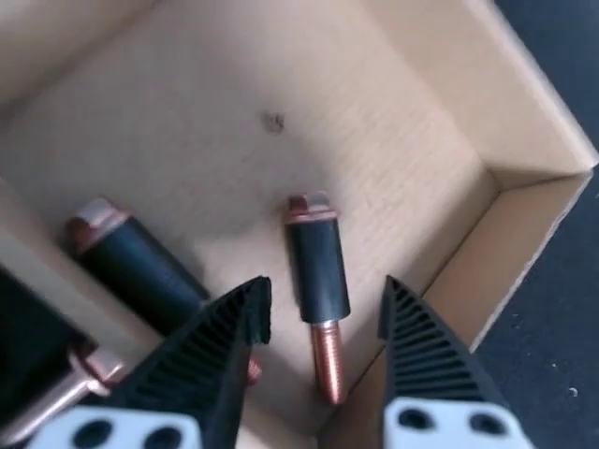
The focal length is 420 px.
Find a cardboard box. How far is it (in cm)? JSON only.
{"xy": [450, 156], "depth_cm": 20.3}
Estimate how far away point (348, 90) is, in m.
0.185
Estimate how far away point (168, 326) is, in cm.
13.9
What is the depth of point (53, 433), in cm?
7.3
